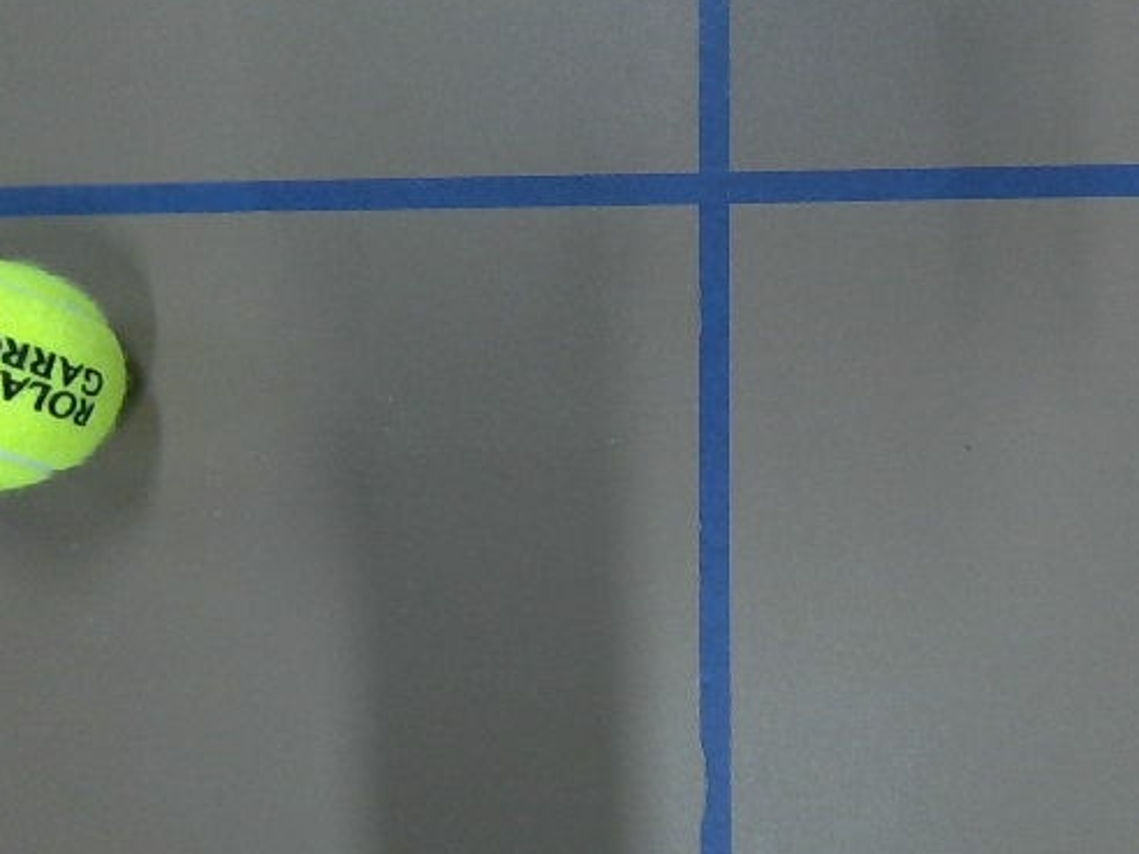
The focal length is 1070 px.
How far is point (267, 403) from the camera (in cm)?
35.6
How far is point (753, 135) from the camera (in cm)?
34.5
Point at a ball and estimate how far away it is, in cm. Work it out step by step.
Position in the image: (52, 348)
Endpoints: (54, 276), (54, 473)
Size in pixels = 473 − 276 = 197 px
Actual size ≈ 5.9 cm
Depth = focal length × actual size / size in pixels = 1070 × 5.9 / 197 = 32.0 cm
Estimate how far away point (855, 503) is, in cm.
34.9
